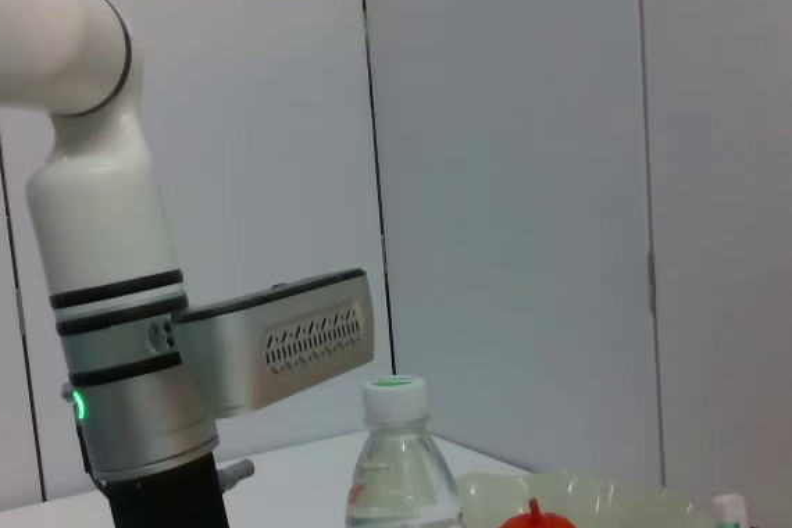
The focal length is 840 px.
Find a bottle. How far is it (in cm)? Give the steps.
Position in the image: (398, 521)
Edges: (348, 497), (460, 497)
Size in pixels = 460 - 348 = 112 px
True size ≈ 5.5 cm
Depth = focal length * true size / size in pixels = 840 * 5.5 / 112 = 41.2 cm
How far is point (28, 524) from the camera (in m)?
0.77
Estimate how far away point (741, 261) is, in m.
0.58
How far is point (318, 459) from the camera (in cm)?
90.4
